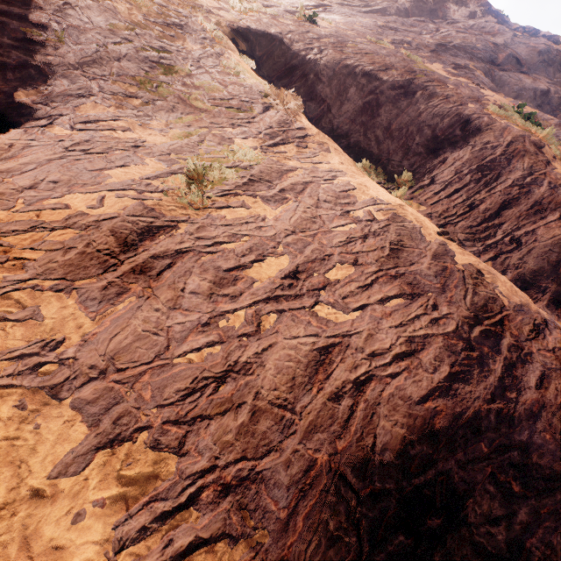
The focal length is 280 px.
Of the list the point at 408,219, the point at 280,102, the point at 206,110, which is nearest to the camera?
the point at 408,219

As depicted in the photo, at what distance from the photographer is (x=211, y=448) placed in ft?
9.59

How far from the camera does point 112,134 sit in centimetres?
552

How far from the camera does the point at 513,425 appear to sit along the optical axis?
346cm

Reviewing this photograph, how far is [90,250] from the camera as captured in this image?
3.79m

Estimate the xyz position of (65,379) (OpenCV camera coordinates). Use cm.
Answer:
(-223, 103, 290)

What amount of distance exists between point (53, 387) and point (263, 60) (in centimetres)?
1215

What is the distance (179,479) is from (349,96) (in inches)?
480

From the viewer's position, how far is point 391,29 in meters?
17.1

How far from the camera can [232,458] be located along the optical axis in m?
2.92

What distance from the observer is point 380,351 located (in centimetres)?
374

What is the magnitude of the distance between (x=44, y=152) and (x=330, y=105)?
30.3 ft

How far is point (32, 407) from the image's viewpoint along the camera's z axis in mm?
2705

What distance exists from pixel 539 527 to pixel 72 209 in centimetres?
722

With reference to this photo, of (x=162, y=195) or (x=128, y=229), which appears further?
(x=162, y=195)

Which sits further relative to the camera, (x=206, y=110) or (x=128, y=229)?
(x=206, y=110)

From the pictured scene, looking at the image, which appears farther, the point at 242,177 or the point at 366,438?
the point at 242,177

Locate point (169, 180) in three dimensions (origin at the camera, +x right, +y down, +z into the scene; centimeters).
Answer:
(-200, -181, 505)

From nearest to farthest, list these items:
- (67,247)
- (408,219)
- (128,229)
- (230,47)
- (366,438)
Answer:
(366,438) < (67,247) < (128,229) < (408,219) < (230,47)

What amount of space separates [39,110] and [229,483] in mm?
7323

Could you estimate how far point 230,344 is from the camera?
11.5 feet

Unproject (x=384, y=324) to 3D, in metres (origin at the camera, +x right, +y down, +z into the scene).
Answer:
(1.48, 0.63, 3.99)

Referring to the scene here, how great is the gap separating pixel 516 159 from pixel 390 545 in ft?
33.8
